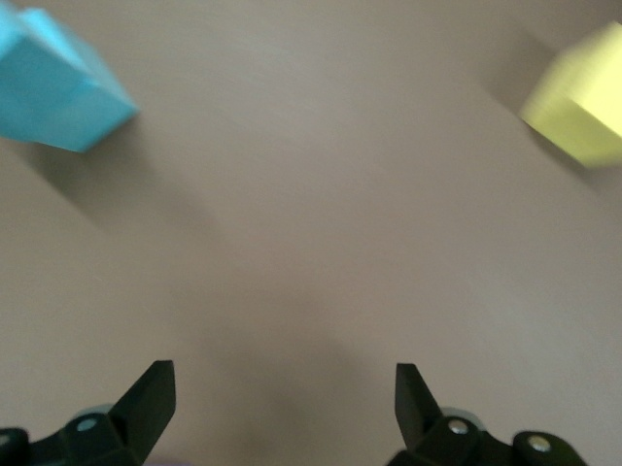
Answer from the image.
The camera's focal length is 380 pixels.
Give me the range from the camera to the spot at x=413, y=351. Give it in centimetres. 32.7
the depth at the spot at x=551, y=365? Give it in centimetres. 33.4
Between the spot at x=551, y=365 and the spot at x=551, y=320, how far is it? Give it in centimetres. 4.1
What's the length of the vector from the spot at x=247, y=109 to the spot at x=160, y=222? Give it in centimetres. 11.7
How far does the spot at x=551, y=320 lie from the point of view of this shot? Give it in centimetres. 33.0
